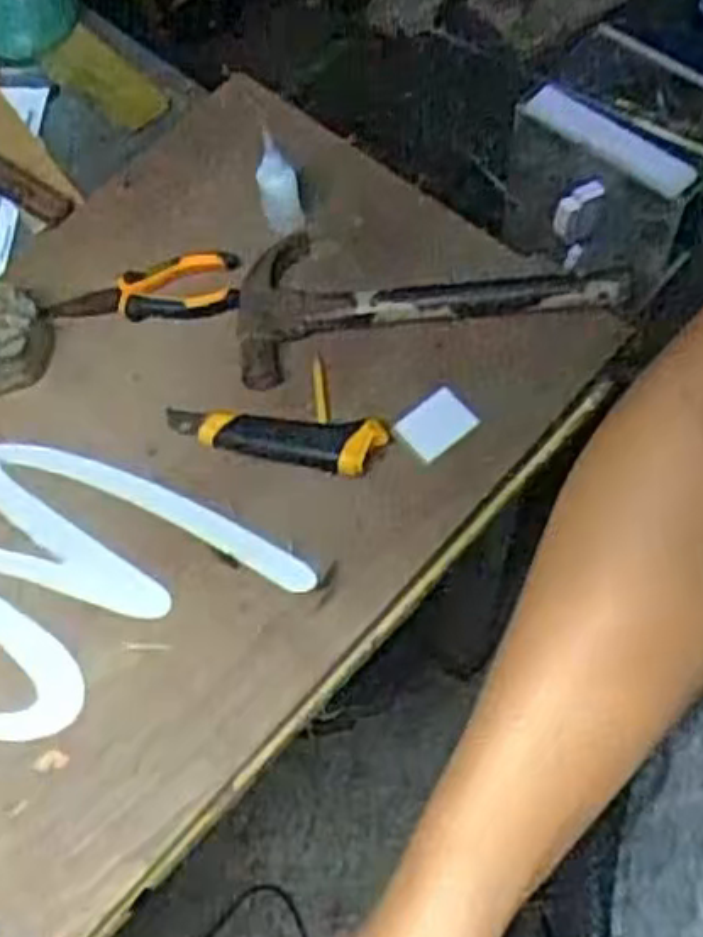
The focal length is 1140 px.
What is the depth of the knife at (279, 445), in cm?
82.1
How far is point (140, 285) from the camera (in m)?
0.887
